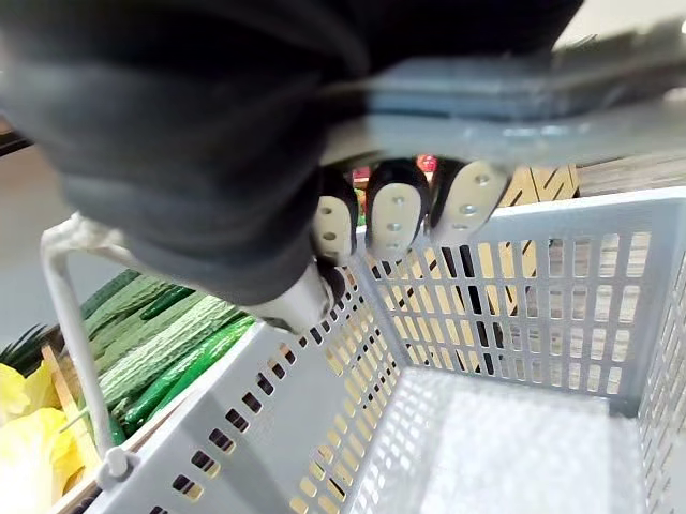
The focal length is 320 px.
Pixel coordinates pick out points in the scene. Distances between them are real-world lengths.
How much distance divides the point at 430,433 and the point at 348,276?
167mm

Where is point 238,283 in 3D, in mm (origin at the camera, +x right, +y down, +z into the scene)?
(-23, 3, 78)

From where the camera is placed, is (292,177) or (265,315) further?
(265,315)

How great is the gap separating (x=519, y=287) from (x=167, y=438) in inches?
10.00

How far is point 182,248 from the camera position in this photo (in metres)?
0.07

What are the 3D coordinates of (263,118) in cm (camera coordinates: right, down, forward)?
(-1.1, -2.4, 5.1)

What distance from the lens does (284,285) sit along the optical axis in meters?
0.09

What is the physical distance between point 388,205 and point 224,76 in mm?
53

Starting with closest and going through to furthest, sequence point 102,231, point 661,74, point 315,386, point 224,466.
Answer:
point 661,74 → point 102,231 → point 224,466 → point 315,386

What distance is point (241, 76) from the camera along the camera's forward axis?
0.148ft

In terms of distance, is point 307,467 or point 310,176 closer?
point 310,176

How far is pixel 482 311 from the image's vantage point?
279mm

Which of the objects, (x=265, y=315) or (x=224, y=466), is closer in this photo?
(x=265, y=315)

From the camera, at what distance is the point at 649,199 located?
178 mm

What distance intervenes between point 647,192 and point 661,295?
6.9 cm

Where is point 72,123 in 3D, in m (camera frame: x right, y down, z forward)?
(-0.036, -0.020, 0.045)

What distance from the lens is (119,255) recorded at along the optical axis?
8.6 cm

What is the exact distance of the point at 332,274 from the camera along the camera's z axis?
11.7 centimetres

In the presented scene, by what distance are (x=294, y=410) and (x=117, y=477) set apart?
0.12m

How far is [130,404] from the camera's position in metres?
0.45

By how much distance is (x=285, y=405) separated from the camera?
0.778 ft

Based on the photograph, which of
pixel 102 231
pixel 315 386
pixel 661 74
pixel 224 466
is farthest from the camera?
pixel 315 386
